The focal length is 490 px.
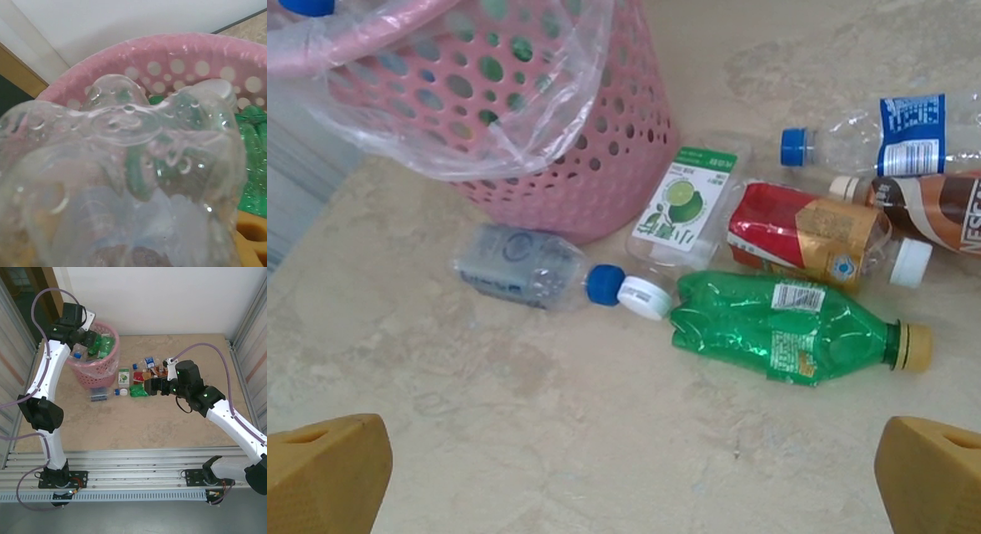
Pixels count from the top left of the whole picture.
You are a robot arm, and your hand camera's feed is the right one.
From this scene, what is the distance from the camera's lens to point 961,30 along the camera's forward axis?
1.356 ft

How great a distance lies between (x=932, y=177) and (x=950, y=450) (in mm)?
299

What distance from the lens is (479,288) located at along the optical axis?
42.0 cm

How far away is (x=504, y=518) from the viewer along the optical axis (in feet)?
1.177

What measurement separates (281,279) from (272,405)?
171 millimetres

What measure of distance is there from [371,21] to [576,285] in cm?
22.8

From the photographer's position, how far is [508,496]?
0.366m

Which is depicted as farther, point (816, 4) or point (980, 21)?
point (816, 4)

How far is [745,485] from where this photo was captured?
312 millimetres

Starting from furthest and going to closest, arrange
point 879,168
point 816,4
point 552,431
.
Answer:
1. point 816,4
2. point 552,431
3. point 879,168

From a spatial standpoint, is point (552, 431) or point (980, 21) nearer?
point (552, 431)

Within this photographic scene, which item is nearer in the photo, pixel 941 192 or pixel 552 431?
pixel 941 192

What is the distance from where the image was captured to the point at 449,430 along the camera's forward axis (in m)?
0.411

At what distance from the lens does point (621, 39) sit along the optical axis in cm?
30.9

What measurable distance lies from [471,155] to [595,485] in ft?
0.792

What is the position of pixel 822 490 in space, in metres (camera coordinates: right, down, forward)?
(0.120, 0.136, 0.295)

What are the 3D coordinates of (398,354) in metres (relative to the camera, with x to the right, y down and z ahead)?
(-0.216, 0.084, 0.471)

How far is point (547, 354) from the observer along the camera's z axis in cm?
41.1

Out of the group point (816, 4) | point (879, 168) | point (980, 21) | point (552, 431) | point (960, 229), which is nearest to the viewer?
point (960, 229)

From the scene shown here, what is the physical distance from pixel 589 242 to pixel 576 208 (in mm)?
57

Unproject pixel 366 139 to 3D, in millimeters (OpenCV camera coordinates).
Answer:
(-158, -78, 300)

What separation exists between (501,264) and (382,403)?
0.182 metres

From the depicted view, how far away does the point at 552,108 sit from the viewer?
299 millimetres
